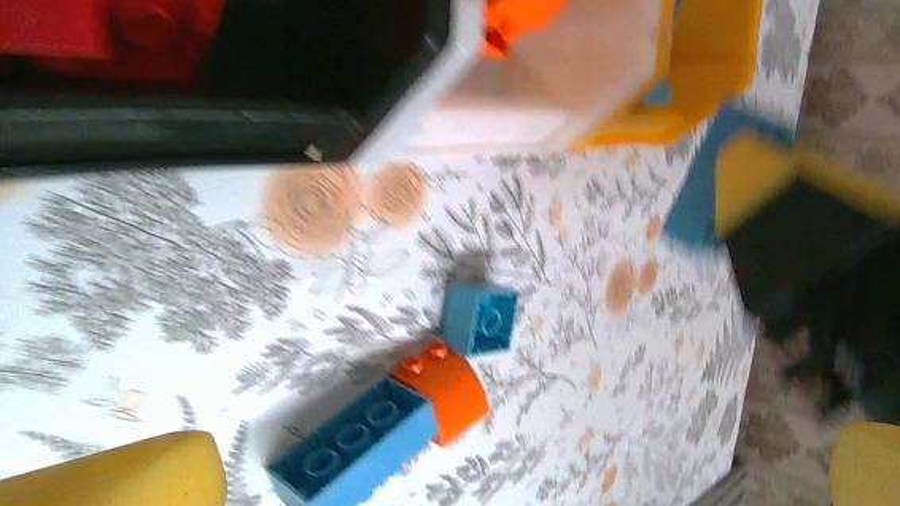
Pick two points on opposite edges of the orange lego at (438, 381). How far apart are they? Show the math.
True span ~ 4.1 cm
Edge pixels: (420, 354), (469, 427)
Span in the image = sqrt((469 - 420)**2 + (427 - 354)**2) = 88 px
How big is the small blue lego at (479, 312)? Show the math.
True span ~ 3.6 cm
Edge pixels: (472, 356), (484, 284)
Span in the image = sqrt((484 - 472)**2 + (356 - 284)**2) = 73 px
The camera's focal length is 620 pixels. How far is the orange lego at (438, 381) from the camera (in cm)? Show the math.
Depth = focal length * true span / span in the image = 620 * 4.1 / 88 = 28.9 cm
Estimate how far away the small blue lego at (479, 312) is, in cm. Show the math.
Depth = focal length * true span / span in the image = 620 * 3.6 / 73 = 30.6 cm
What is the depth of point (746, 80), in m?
0.351
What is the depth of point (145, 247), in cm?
19.7
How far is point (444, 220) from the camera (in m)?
0.297
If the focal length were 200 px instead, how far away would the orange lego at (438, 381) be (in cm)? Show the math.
Depth = focal length * true span / span in the image = 200 * 4.1 / 88 = 9.3 cm
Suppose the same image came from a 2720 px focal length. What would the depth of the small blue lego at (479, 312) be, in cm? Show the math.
Depth = focal length * true span / span in the image = 2720 * 3.6 / 73 = 134.1 cm
